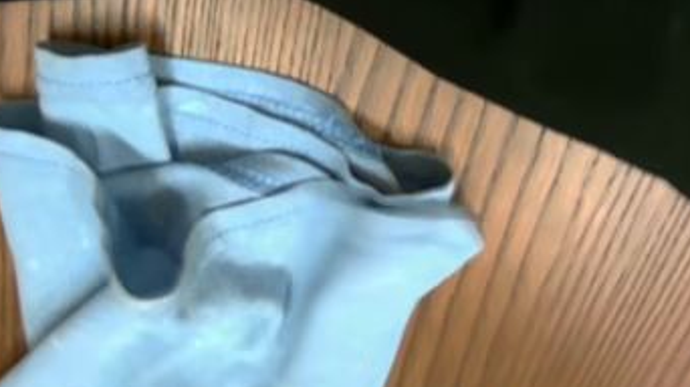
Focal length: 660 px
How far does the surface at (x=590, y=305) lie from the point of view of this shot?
The surface at (x=590, y=305) sits about 0.253 meters away.
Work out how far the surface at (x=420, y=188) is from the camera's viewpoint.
About 0.217 meters.
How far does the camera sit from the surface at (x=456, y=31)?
Roughly 0.172 meters.
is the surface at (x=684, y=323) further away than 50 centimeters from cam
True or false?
False.
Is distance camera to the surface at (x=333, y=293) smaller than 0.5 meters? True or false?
True.
